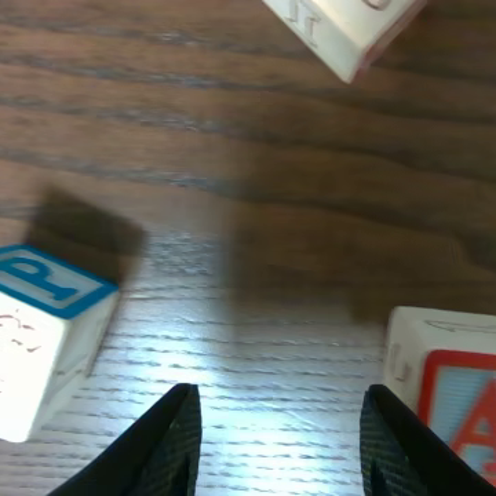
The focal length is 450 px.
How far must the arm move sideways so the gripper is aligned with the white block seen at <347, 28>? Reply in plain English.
Roughly 13 millimetres right.
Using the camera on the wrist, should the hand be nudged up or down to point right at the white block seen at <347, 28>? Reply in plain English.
It's up.
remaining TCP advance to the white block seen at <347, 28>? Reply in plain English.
Approx. 16 millimetres.
